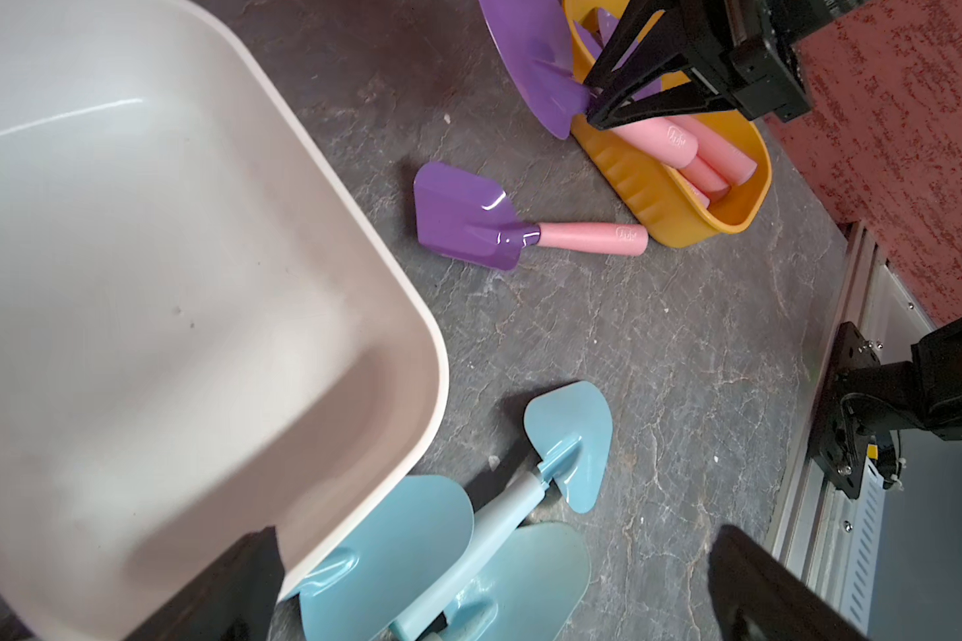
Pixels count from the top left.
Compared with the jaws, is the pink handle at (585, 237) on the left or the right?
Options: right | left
right
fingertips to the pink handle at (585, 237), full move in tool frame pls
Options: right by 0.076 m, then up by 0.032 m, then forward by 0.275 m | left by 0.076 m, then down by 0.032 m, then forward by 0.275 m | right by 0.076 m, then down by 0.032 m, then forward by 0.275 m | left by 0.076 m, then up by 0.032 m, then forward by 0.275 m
right by 0.076 m, then down by 0.032 m, then forward by 0.275 m
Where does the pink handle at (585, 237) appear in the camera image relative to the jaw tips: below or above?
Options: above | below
above
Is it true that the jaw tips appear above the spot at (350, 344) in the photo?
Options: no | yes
no
